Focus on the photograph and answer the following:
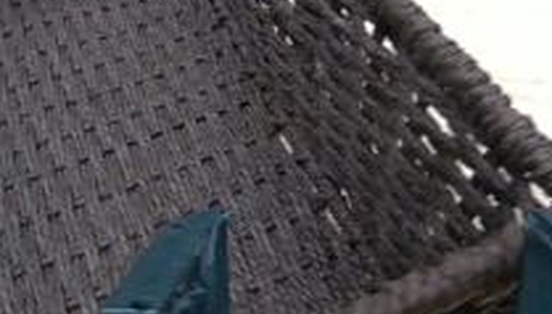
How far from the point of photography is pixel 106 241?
25.0cm

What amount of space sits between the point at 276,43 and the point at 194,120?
0.057 meters

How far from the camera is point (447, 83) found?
0.159 m

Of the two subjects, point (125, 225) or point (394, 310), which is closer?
point (394, 310)

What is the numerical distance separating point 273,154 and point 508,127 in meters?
0.140

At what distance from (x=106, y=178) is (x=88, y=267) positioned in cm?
4.8

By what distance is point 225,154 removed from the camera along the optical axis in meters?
0.278

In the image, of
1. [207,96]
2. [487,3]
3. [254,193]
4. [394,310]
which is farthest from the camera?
[487,3]

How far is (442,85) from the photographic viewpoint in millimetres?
161

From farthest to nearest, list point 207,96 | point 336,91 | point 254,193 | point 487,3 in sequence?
point 487,3 → point 207,96 → point 254,193 → point 336,91

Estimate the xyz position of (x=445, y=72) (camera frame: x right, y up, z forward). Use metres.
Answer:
(0.047, 0.023, 0.160)

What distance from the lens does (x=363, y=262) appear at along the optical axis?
23.3 cm

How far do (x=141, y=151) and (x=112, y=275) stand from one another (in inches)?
2.66

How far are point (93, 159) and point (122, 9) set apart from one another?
0.373 feet

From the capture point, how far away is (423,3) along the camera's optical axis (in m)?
0.367

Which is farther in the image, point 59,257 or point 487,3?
point 487,3

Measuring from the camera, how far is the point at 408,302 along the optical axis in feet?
0.326

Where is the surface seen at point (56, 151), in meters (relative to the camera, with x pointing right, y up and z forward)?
(-0.104, 0.002, 0.287)

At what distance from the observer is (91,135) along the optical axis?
292 mm

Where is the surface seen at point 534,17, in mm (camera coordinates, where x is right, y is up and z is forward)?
(159, 86, 348)

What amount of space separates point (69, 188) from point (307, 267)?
0.117 m

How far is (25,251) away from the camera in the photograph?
9.86 inches
